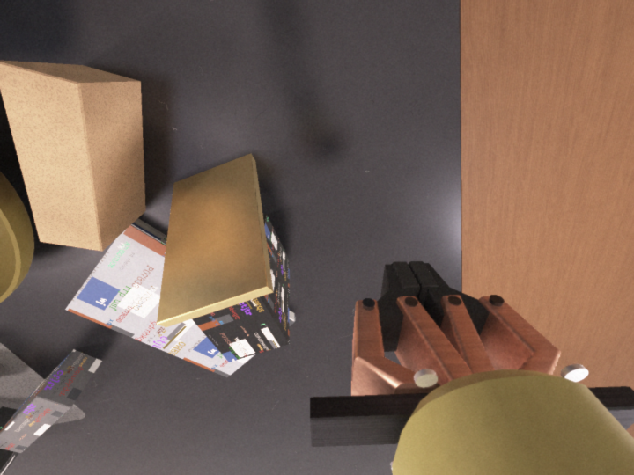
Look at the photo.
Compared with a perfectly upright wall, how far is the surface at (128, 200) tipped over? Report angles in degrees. 0
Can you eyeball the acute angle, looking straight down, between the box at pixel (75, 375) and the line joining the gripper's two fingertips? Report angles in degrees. 42
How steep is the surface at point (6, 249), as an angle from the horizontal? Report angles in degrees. 31
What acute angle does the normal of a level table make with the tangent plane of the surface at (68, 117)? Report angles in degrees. 90
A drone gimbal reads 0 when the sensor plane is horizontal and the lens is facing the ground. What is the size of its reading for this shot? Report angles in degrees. 31
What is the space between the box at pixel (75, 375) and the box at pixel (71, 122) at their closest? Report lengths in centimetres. 19.9
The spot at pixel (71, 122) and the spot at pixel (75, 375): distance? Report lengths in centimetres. 29.1
